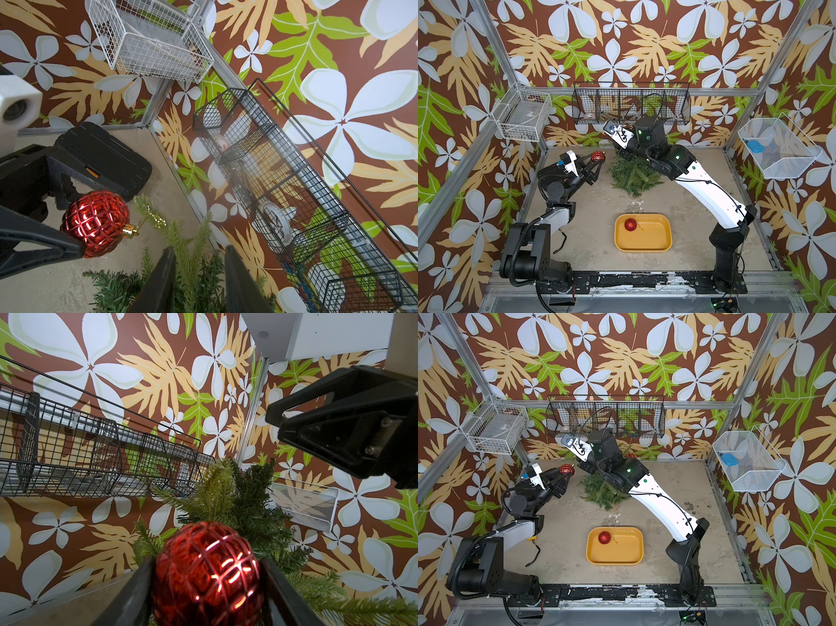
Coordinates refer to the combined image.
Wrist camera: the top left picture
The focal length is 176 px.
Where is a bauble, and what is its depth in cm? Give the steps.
Position in the image: (96, 222)
Opposite edges: (78, 198), (117, 244)
Size in the image = √((117 - 78)² + (244 - 198)²) = 60 px
True size ≈ 5.0 cm
Distance from the camera = focal length × true size / size in the image = 176 × 5.0 / 60 = 14.7 cm
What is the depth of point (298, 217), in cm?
44.2
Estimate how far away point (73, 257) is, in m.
0.136
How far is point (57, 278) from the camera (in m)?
0.362
